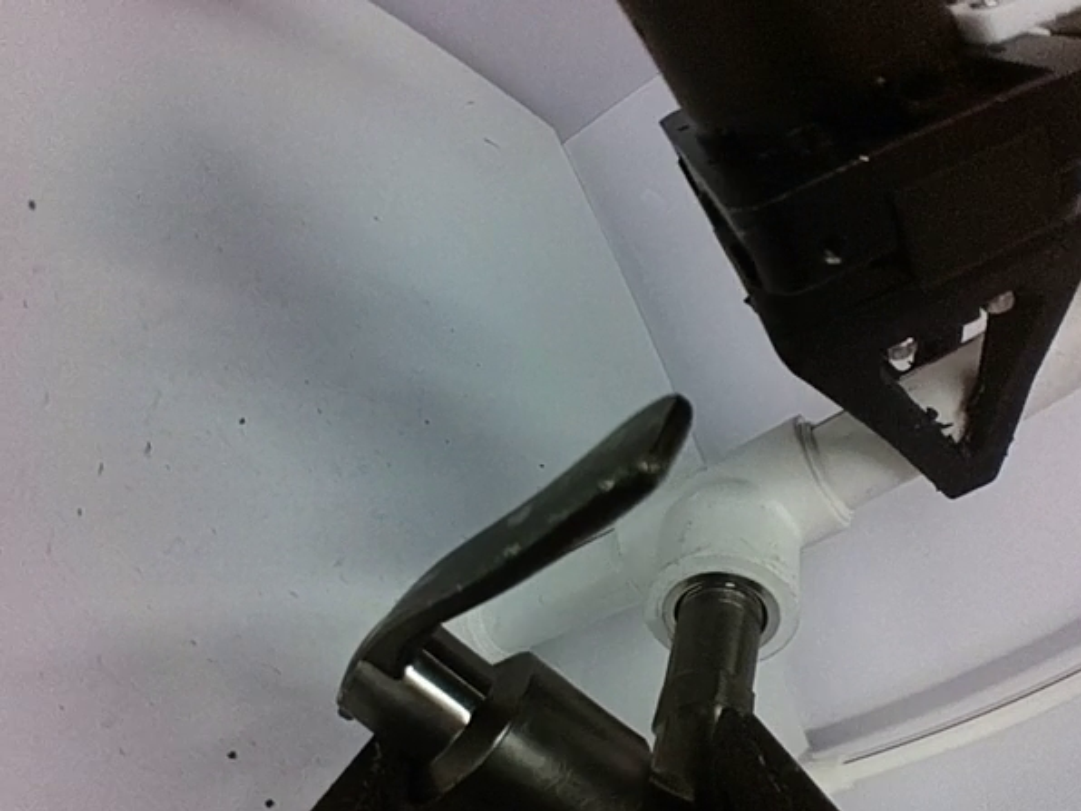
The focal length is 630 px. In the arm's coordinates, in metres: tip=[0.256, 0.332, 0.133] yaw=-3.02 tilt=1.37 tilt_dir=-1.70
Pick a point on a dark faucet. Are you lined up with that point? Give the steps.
Dark faucet: pixel (528, 728)
Going straight down, the gripper lands at: (581, 749)
Offset right in the picture: about -0.019 m
Offset up in the picture: about -0.003 m
Picture right, in the arm's axes = (cos(yaw), sin(yaw)) = (cos(-3.02), sin(-3.02)) = (-0.993, -0.121)
Picture up, in the arm's axes = (-sin(yaw), cos(yaw)) = (0.121, -0.993)
Move = offset right * picture right + offset up * picture up = -0.019 * (-0.993, -0.121) + (-0.003) * (0.121, -0.993) = (0.019, 0.005) m
New position = tip + move = (0.256, 0.332) + (0.019, 0.005) = (0.275, 0.337) m
Distance to move = sqrt(0.019^2 + 0.005^2) = 0.01965 m
Lined up (within 0.02 m)? 0.01965 < 0.02, so yes
